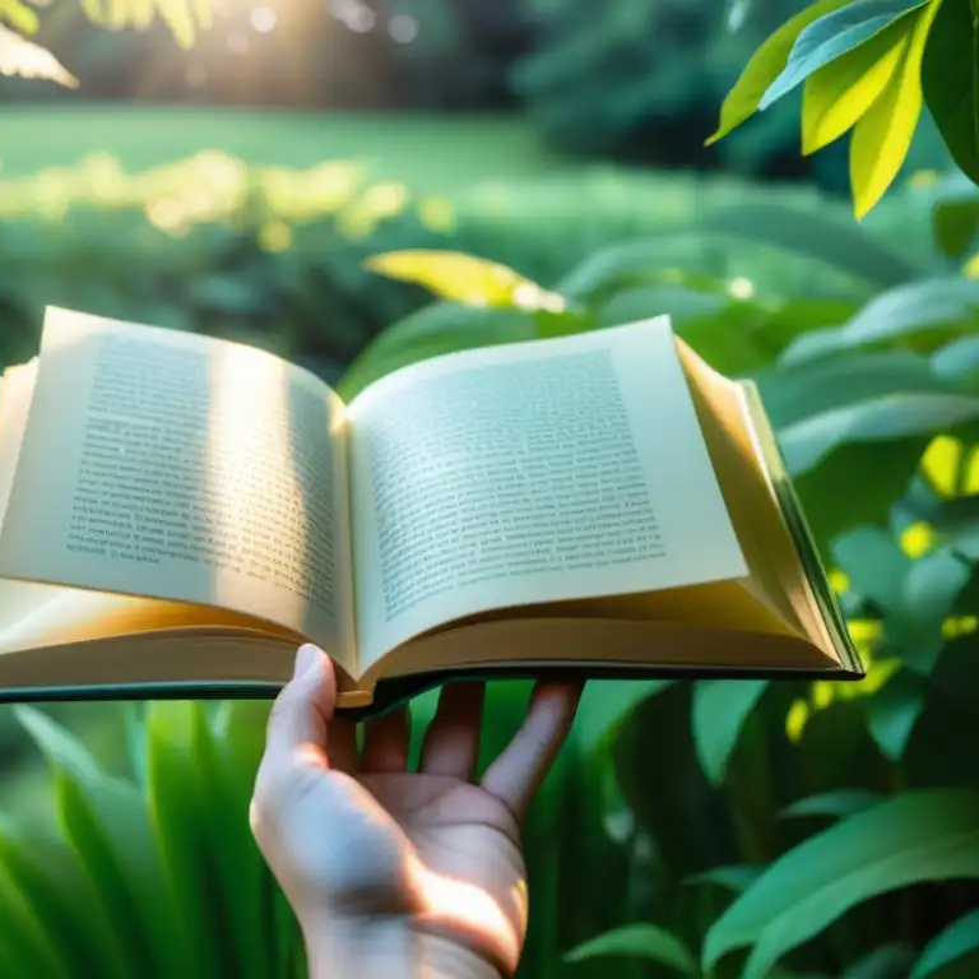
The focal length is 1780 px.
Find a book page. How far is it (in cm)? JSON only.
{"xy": [528, 483], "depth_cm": 57.2}
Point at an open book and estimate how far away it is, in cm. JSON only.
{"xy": [363, 524], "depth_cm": 59.3}
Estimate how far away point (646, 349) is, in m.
0.611
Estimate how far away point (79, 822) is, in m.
0.674
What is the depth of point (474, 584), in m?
0.544
